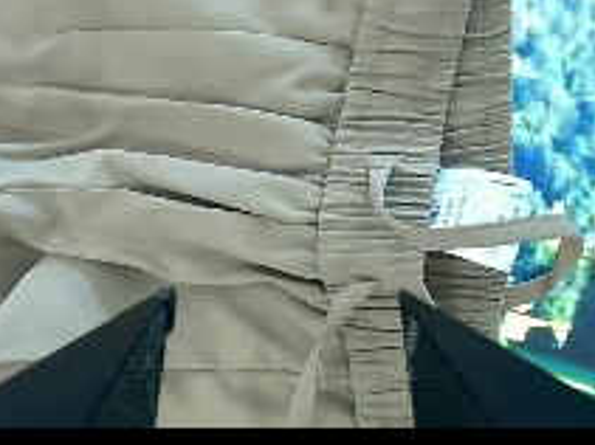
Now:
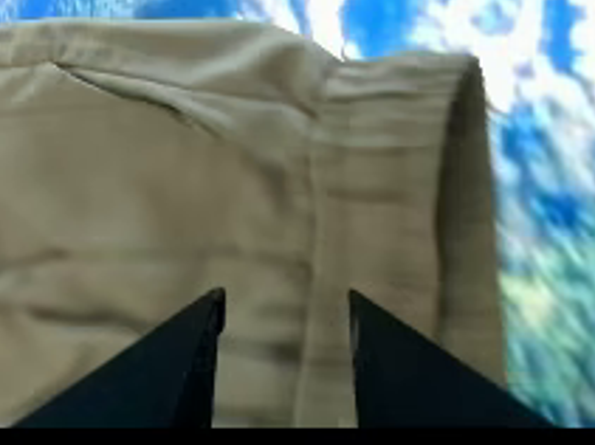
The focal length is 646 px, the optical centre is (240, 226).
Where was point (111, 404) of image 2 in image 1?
on the gripper
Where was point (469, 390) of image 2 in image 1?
on the gripper
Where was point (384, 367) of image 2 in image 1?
on the gripper
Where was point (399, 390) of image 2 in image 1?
on the gripper
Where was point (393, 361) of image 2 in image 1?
on the gripper
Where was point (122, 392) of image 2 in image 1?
on the gripper
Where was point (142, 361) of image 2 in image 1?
on the gripper
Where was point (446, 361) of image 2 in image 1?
on the gripper
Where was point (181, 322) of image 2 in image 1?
on the gripper
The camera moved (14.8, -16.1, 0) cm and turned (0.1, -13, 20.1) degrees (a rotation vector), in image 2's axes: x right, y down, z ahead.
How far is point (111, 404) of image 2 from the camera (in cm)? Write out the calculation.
In image 1: it moves with the camera, so can't triangulate
Depth by eye ≈ 10.8 cm
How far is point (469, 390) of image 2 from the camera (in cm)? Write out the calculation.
In image 1: it moves with the camera, so can't triangulate
Depth by eye ≈ 11.5 cm
